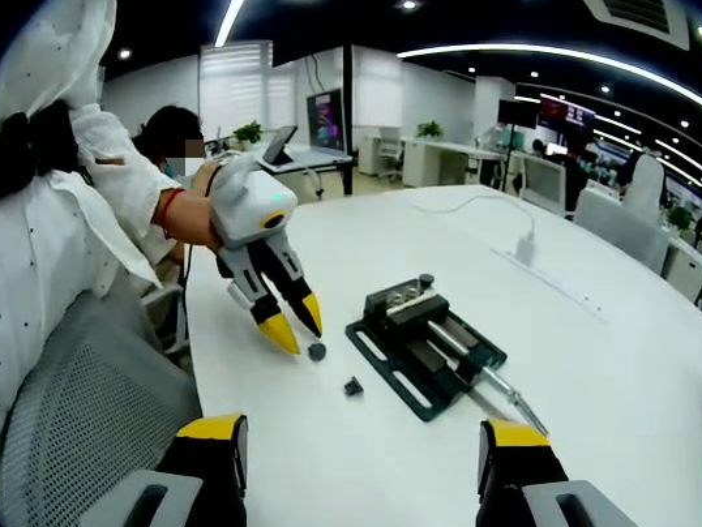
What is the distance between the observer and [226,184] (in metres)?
0.218

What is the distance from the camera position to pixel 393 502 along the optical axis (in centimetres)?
15.0

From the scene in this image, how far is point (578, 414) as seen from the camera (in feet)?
0.635

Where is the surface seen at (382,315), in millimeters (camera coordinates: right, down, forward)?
(36, 58, 306)

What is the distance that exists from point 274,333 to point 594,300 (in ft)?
1.841

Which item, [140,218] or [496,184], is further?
[496,184]

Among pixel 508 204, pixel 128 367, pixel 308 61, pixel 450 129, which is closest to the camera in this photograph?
pixel 128 367

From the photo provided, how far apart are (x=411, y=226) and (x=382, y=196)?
256 mm

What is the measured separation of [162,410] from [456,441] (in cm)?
27.3

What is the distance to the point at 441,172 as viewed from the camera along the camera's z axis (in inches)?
155.78

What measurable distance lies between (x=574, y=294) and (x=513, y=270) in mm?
139

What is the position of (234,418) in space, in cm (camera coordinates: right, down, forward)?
(-6.5, 8.4, 12.6)

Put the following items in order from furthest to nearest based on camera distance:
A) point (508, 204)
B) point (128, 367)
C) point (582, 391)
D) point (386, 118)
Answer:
point (386, 118)
point (508, 204)
point (582, 391)
point (128, 367)

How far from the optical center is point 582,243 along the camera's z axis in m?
0.639

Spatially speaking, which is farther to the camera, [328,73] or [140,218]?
[328,73]

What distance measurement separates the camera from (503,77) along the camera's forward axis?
14.319 ft

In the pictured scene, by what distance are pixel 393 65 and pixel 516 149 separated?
2.955m

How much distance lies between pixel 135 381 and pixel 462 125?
7.047m

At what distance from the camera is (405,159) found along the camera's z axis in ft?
13.120

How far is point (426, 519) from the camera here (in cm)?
13.4

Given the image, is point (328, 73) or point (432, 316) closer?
point (432, 316)

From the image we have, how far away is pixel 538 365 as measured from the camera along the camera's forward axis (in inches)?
10.41

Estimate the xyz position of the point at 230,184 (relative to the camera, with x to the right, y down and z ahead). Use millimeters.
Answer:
(-104, -70, 218)
